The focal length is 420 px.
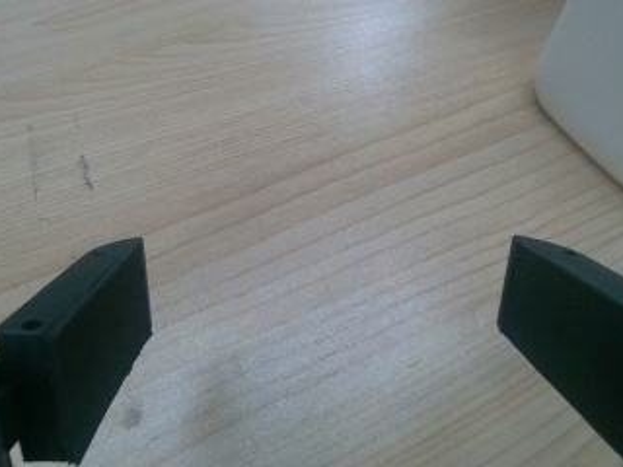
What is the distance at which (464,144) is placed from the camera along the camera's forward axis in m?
0.18

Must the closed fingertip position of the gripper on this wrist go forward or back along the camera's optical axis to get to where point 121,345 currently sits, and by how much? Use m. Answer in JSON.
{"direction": "back", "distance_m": 0.033}

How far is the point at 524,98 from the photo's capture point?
0.622ft

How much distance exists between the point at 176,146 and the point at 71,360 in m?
0.12

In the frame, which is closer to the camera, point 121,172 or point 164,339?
point 164,339

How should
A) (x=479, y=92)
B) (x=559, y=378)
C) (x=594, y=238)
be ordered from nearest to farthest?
(x=559, y=378), (x=594, y=238), (x=479, y=92)

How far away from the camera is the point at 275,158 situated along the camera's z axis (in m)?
0.17

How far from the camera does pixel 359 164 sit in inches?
6.68

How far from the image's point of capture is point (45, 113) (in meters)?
0.18

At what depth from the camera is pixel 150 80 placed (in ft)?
0.63

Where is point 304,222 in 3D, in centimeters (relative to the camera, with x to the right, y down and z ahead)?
(-0.3, -0.4, 15.6)

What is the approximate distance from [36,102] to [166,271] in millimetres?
115

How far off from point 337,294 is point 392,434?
0.146 ft

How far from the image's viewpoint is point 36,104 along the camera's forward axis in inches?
7.29

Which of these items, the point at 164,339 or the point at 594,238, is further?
the point at 594,238

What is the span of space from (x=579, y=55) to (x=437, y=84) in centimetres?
5.3

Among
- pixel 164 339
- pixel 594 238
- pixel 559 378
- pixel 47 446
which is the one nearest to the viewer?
pixel 47 446

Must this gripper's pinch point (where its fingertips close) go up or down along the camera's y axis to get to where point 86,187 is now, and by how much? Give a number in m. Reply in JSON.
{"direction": "up", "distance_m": 0.025}

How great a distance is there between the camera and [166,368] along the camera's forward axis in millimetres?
128

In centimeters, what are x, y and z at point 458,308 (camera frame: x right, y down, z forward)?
(4.7, 2.4, 14.1)

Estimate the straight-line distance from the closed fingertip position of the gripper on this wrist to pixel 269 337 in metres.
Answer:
0.04

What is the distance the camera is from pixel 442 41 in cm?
20.9

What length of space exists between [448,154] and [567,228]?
0.163 ft

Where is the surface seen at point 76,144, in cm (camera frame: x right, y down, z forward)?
(-10.1, -3.8, 17.2)

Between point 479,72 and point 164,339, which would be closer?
point 164,339

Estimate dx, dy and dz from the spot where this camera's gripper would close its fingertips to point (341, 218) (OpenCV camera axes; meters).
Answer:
(0.009, -0.012, 0.044)

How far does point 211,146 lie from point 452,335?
0.12 metres
